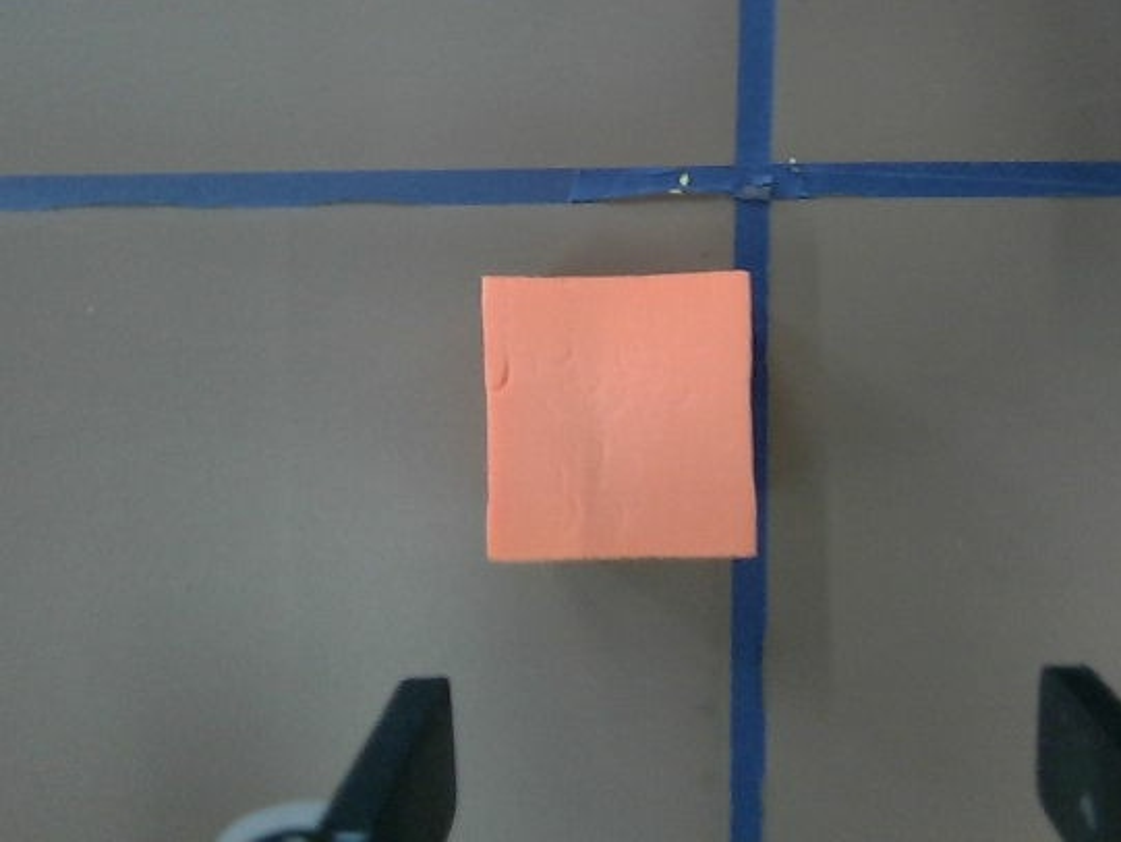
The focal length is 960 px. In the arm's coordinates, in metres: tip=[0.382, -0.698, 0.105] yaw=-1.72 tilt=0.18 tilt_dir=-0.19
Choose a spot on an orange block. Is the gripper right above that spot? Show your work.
Orange block: at (614, 376)
Spot straight below the gripper: (710, 580)
Gap right in the picture: about -0.022 m
Gap up in the picture: about 0.054 m
Picture right, in the arm's axes = (cos(yaw), sin(yaw)) = (cos(-1.72), sin(-1.72)) = (-0.149, -0.989)
Picture up, in the arm's axes = (-sin(yaw), cos(yaw)) = (0.989, -0.149)
Move = gap right * picture right + gap up * picture up = -0.022 * (-0.149, -0.989) + 0.054 * (0.989, -0.149) = (0.057, 0.014) m
New position = tip + move = (0.382, -0.698) + (0.057, 0.014) = (0.439, -0.684) m
Distance to move = sqrt(0.057^2 + 0.014^2) = 0.059 m
Lined up (within 0.02 m)? 0.059 >= 0.02, so no
